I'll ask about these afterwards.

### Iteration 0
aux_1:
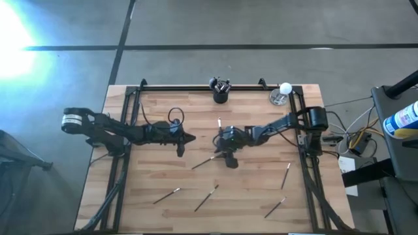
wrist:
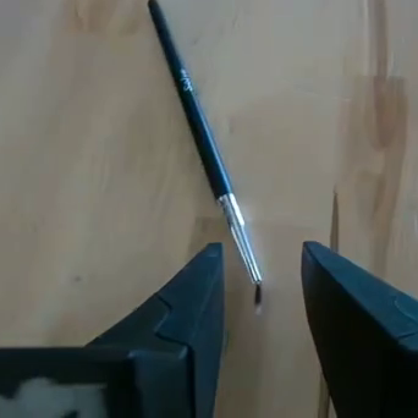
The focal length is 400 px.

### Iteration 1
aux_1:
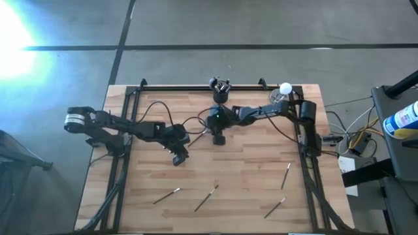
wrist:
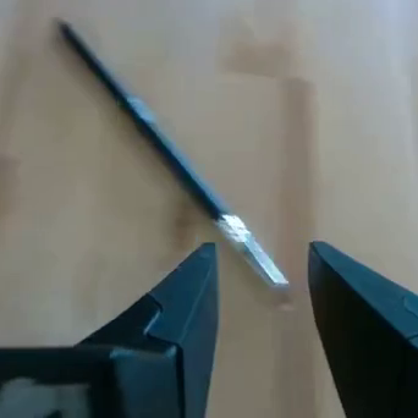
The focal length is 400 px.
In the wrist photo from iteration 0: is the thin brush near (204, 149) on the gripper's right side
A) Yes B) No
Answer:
B)

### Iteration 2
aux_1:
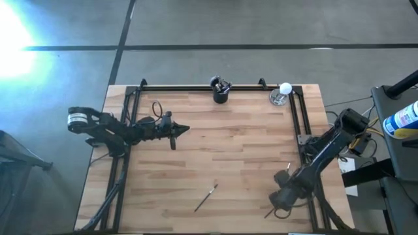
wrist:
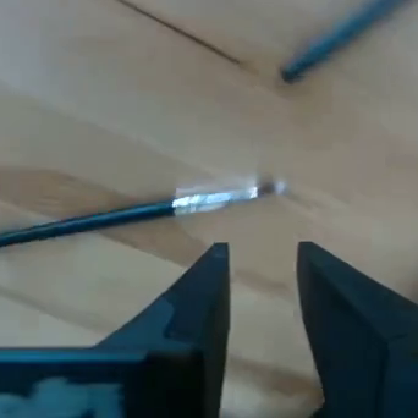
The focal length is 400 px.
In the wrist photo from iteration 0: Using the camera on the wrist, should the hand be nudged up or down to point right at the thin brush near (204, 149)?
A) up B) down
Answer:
A)
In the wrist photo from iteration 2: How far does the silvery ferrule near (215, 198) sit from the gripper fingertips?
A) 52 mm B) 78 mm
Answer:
A)
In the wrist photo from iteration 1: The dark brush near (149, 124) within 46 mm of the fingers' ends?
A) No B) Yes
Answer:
A)
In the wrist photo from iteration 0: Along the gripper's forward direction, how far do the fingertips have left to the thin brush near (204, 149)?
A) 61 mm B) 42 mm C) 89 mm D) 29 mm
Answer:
B)
